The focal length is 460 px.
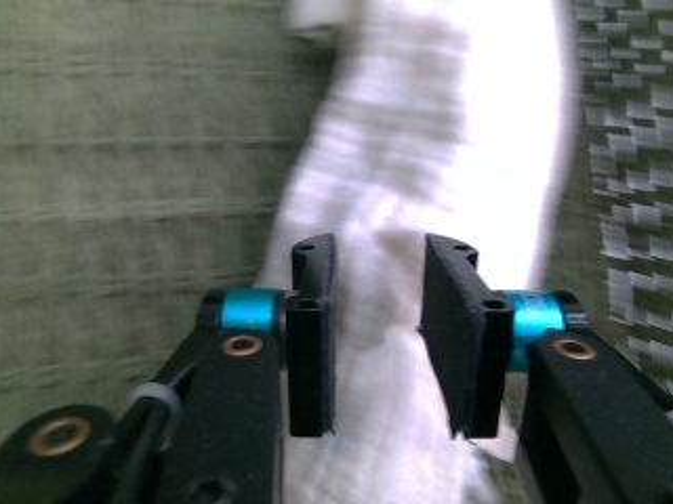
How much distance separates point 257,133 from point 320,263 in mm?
76

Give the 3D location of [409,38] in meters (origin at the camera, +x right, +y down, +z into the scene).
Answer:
(0.023, -0.066, 0.141)

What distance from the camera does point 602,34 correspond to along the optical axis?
179mm

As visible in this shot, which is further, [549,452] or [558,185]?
[558,185]

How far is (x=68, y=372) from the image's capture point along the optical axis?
127mm

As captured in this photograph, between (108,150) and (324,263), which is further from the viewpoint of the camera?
(108,150)

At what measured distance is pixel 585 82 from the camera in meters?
0.188

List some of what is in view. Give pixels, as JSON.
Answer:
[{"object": "white cloth", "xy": [438, 135]}]

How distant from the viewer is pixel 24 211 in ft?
0.417

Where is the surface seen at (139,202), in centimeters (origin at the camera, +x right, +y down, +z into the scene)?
(-5.9, -1.5, 13.6)

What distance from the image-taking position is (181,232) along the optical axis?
0.139m

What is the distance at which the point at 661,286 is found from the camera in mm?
165

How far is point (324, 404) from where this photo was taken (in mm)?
79

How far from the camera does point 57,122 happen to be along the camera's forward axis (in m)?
0.131

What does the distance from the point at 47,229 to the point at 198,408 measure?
0.099 m

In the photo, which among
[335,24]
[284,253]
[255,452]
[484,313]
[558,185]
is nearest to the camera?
[255,452]

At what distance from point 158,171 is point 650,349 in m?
0.185

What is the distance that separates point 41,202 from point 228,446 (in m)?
0.111
